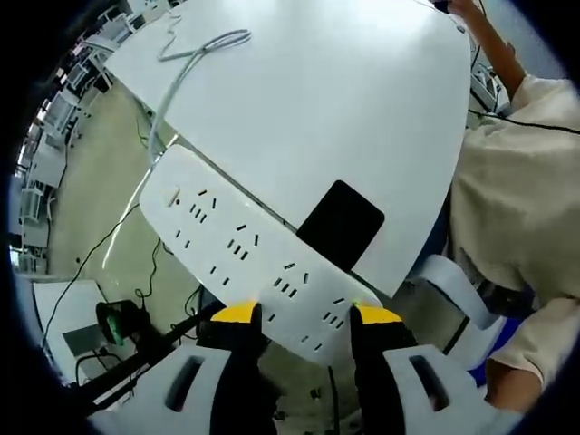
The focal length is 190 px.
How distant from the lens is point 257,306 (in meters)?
0.110

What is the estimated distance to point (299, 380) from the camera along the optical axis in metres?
0.809

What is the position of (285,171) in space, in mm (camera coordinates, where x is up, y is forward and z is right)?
(36, 146, -14)

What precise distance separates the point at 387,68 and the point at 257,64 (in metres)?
0.164

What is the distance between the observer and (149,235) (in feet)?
2.806

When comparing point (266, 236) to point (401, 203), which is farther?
point (401, 203)

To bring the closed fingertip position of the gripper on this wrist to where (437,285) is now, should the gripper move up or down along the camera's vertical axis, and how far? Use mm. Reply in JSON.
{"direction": "down", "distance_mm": 58}

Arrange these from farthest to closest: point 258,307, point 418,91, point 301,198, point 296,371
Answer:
point 296,371
point 418,91
point 301,198
point 258,307

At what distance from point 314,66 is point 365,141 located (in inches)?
4.47

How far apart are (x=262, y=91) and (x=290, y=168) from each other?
3.66 inches

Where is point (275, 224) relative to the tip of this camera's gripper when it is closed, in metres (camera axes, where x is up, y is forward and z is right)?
(0.046, 0.004, -0.016)

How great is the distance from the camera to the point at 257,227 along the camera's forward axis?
125 millimetres

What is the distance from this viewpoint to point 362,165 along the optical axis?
0.489 feet

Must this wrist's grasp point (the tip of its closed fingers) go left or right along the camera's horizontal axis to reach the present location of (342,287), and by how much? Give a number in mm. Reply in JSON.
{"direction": "right", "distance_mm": 29}

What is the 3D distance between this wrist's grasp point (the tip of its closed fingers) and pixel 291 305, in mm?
12

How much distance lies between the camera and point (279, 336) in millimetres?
118

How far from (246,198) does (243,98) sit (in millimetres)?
110

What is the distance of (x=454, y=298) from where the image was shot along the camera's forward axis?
0.215 metres

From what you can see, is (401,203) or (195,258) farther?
(401,203)

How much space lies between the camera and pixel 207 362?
0.046 m

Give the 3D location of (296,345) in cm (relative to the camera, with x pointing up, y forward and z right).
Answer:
(-9.4, 11.7, -0.5)

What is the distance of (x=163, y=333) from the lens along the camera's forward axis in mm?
787

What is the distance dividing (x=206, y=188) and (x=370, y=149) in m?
0.139

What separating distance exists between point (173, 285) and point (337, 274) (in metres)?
1.090

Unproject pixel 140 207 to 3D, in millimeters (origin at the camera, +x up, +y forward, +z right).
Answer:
(9, 127, -150)

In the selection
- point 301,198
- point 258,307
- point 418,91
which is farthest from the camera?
point 418,91
